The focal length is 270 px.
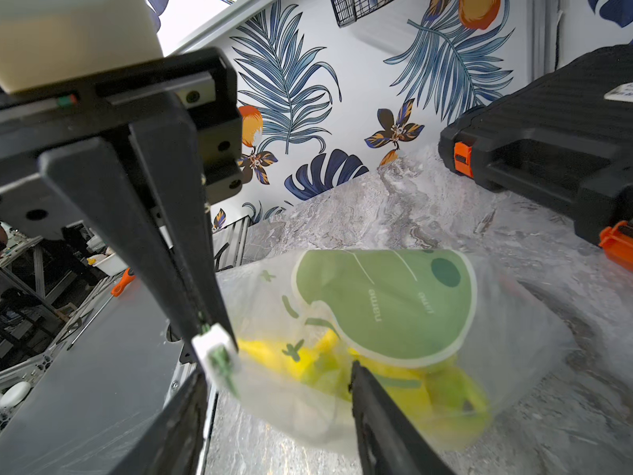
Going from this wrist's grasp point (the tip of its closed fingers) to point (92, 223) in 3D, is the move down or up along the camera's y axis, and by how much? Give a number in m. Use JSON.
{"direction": "up", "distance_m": 0.053}

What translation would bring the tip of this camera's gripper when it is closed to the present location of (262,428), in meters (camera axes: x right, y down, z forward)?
(-0.050, 0.152, 0.203)

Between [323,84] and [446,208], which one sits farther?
[323,84]

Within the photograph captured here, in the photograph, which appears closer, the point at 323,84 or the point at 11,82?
the point at 11,82

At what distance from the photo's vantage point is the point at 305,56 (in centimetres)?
58.8

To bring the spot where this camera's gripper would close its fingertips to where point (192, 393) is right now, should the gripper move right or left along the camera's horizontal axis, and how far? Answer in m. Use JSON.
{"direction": "left", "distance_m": 0.025}

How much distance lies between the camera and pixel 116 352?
1.635 ft

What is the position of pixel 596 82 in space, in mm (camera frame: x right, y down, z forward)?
(377, -199, 417)

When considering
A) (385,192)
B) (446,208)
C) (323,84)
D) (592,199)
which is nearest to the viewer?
(592,199)

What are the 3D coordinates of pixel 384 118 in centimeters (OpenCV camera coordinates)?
(16.0, -27.1, 67.3)

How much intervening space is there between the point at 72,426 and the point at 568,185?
779mm

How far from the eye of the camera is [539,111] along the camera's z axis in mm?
417

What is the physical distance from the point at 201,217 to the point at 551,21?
80.5 cm

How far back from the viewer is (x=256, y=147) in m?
0.674

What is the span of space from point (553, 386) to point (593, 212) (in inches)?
6.51

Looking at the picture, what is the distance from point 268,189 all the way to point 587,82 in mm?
604

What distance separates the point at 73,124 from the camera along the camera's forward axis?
75 millimetres

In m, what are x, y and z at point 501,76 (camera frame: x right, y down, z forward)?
(0.408, -0.339, 0.655)

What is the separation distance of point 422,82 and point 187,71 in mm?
673

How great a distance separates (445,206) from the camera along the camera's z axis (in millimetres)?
463

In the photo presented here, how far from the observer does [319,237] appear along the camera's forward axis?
1.763 ft

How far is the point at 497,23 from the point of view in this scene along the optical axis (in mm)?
603

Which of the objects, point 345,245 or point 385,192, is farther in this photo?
point 385,192

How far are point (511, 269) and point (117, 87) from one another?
39.6 centimetres

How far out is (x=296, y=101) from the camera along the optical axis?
63.1cm

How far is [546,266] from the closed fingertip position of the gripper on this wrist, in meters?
0.350

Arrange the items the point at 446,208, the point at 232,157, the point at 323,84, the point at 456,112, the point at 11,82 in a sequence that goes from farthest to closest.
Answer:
the point at 456,112
the point at 323,84
the point at 446,208
the point at 232,157
the point at 11,82
